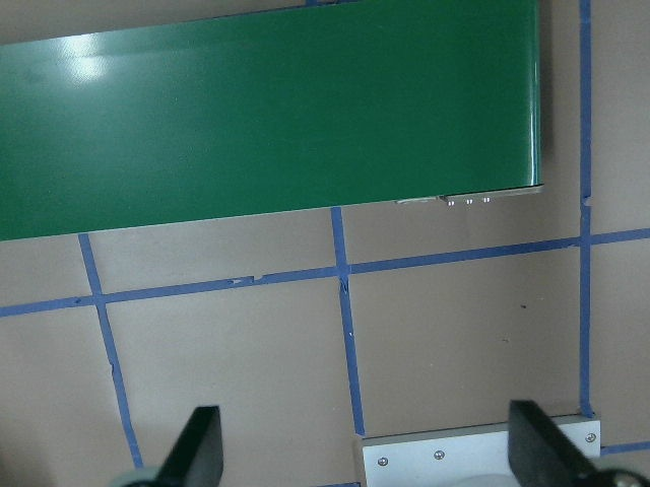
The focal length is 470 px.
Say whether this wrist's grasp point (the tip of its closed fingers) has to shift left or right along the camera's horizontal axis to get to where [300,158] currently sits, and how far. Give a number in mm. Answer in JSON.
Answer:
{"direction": "left", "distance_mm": 33}

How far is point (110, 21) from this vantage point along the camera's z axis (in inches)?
16.27

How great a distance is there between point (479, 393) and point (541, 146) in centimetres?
25.6

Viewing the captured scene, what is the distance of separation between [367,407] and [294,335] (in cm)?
11.2

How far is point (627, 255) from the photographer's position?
46.0 cm

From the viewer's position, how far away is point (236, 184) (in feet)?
1.229

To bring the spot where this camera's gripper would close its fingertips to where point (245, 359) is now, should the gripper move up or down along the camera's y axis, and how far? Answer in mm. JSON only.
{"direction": "down", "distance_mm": 62}

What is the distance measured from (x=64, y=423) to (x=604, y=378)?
0.574 metres

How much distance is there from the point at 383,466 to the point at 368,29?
16.79 inches

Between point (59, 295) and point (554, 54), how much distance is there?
521 millimetres

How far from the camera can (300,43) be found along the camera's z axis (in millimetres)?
353

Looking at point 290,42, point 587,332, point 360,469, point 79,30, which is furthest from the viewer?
point 360,469

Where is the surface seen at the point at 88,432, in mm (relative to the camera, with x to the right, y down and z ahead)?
(-257, 204, 507)

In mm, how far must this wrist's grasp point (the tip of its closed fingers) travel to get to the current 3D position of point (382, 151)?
248

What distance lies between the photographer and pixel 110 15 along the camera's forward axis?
0.412 meters

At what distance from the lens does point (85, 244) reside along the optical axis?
459 mm

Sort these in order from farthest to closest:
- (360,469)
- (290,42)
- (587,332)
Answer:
(360,469), (587,332), (290,42)

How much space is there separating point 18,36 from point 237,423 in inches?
16.77

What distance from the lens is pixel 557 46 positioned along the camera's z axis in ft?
1.366

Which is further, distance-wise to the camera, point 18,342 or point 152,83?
point 18,342

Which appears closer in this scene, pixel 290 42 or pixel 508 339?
pixel 290 42

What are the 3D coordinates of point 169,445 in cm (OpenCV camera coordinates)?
(-17.1, 21.9, 51.1)

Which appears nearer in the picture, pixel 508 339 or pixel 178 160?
pixel 178 160

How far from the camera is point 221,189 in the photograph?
1.231 ft

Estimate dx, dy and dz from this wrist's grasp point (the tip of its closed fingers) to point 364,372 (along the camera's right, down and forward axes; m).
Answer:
(0.027, 0.077, 0.330)

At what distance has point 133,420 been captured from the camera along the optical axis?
504 millimetres

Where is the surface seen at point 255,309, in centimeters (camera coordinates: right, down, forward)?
(-7.2, 6.7, 47.4)
